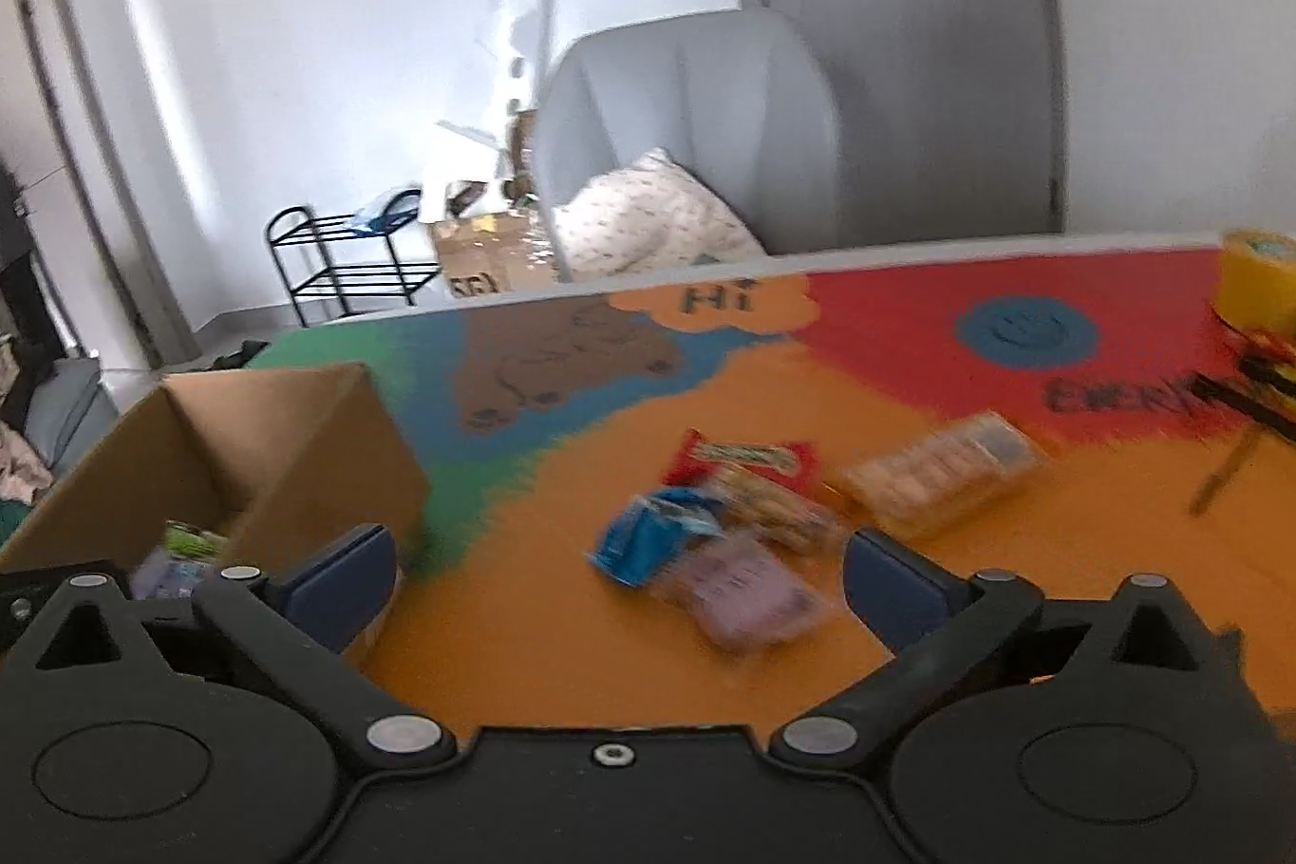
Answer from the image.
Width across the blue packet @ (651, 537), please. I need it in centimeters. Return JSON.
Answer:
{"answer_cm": 3.2}
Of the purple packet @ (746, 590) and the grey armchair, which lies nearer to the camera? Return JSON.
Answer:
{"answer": "purple packet"}
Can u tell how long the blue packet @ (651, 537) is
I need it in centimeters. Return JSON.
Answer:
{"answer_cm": 5.8}
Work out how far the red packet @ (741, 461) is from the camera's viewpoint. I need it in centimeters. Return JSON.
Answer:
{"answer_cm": 32.6}
